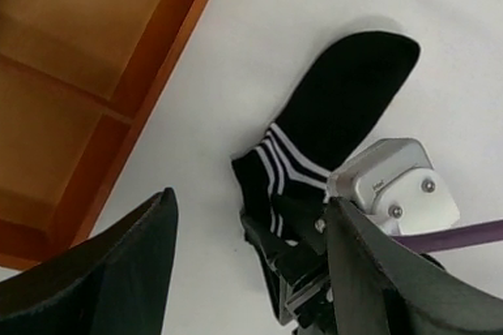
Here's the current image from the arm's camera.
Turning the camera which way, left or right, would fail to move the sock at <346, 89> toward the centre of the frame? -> left
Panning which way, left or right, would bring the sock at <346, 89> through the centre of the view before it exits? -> right
